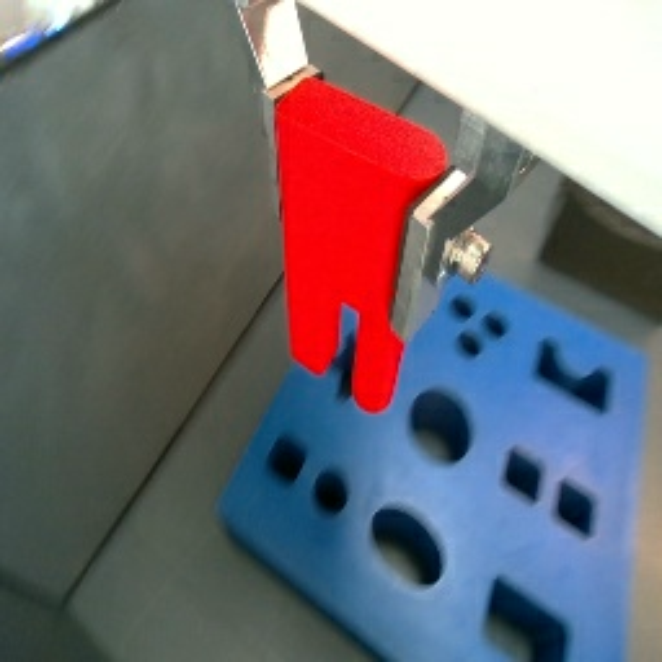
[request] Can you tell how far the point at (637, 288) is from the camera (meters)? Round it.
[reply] 0.37 meters
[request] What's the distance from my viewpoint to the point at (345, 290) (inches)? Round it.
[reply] 6 inches
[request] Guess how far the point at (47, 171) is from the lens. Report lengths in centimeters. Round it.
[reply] 27 centimeters
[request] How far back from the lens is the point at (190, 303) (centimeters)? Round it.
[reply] 33 centimeters
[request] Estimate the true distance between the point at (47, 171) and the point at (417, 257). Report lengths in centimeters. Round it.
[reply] 27 centimeters
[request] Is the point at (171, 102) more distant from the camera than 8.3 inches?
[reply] yep
